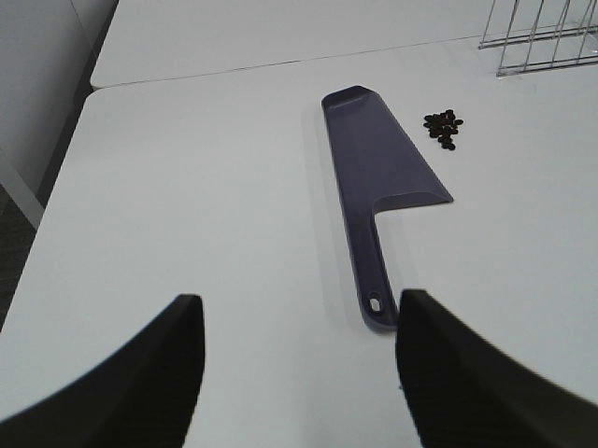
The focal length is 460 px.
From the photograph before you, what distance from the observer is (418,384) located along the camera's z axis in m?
0.106

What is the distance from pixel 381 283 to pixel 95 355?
0.247 meters

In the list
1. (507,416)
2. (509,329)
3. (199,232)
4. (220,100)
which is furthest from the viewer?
(220,100)

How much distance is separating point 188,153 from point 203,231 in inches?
4.84

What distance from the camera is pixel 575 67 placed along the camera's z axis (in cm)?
57.5

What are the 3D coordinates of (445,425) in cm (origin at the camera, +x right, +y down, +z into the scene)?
(2.9, 4.3, 9.1)

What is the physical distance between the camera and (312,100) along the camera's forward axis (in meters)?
0.587

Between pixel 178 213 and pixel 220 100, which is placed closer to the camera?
pixel 178 213

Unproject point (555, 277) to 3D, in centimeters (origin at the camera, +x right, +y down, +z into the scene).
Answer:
(21.6, 6.2, 39.0)

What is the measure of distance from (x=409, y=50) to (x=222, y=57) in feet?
0.873

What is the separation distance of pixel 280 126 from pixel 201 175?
0.115 metres

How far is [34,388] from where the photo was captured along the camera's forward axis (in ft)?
1.223

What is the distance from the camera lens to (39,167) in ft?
2.157

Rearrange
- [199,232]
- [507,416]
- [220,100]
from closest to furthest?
[507,416], [199,232], [220,100]

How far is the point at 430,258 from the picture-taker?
41.5 centimetres

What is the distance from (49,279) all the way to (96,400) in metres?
0.427

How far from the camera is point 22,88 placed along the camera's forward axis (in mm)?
640

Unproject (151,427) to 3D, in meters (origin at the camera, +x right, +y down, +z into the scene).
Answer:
(-0.025, 0.039, 0.081)

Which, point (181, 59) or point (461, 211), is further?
point (181, 59)

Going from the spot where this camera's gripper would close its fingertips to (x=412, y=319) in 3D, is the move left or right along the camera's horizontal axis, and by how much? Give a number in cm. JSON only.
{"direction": "right", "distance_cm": 2.7}

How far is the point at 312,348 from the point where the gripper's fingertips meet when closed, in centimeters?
26.4

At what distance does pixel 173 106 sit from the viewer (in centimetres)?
60.7

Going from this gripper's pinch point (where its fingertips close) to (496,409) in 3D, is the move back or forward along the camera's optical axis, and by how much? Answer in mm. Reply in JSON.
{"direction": "back", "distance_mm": 51}

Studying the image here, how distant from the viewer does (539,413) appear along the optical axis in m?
0.068

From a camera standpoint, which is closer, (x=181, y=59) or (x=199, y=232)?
(x=199, y=232)

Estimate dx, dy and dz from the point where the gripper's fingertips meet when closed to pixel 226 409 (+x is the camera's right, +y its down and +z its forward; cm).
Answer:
(-5.3, 12.2, 22.5)

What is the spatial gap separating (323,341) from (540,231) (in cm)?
22.2
